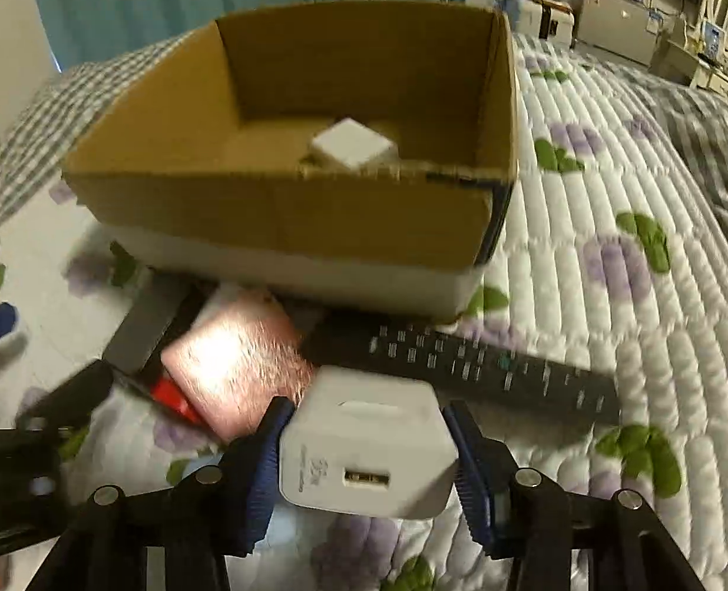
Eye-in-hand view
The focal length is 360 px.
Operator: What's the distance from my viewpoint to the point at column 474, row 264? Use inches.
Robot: about 5.2 in
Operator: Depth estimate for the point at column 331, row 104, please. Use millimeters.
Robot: about 277 mm
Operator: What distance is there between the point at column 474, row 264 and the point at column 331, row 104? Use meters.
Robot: about 0.219 m
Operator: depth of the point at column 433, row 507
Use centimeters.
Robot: about 8.7 cm
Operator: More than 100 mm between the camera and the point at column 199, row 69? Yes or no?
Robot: yes
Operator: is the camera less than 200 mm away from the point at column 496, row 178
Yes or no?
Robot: yes
